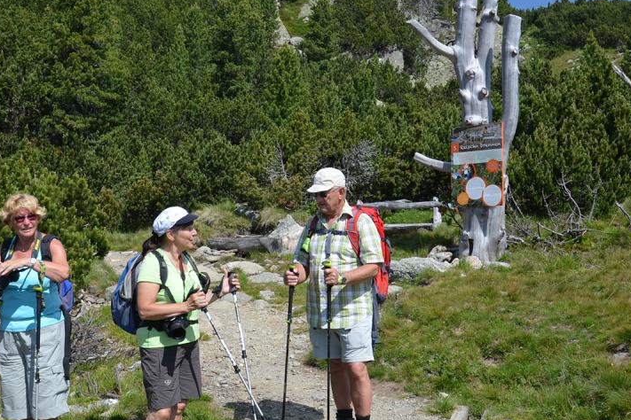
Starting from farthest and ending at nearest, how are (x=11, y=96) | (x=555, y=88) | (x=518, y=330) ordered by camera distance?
(x=11, y=96) → (x=555, y=88) → (x=518, y=330)

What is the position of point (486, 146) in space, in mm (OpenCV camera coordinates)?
(3118, -1172, 12072)

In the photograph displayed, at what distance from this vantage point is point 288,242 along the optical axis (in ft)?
51.2

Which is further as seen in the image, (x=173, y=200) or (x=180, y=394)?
(x=173, y=200)

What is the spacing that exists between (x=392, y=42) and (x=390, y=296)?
5219 cm

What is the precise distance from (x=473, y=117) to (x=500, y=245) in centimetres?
247

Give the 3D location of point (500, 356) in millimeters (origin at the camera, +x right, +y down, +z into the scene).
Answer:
(2019, 1596, 7370)

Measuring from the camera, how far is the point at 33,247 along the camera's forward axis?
428 cm

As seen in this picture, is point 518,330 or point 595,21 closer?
point 518,330

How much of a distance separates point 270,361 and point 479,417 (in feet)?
9.65

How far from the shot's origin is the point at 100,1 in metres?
27.6

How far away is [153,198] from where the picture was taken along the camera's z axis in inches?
725

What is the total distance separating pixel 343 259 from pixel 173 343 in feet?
4.45

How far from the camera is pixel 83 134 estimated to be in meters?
26.3

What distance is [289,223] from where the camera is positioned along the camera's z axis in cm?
1616

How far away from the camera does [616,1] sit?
66.5 meters

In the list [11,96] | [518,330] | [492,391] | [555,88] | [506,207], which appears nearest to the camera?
[492,391]

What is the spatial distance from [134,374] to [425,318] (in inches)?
151

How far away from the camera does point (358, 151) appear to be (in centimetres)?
1856

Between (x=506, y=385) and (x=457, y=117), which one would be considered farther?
(x=457, y=117)

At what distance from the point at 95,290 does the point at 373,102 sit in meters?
28.4

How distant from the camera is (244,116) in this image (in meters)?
27.9

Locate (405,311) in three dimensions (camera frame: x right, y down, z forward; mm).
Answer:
(1208, 1371, 9054)
